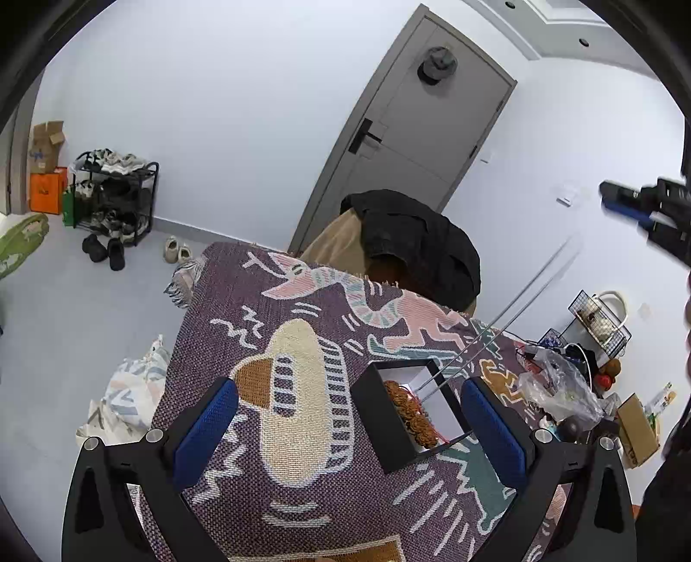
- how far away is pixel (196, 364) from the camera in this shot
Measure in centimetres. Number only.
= 23.5
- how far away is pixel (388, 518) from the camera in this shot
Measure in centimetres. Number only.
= 19.6
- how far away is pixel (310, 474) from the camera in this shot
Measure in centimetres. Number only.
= 20.9
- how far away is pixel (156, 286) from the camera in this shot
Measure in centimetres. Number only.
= 115.0
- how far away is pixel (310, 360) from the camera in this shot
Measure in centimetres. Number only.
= 32.2
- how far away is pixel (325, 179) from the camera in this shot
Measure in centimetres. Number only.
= 150.2
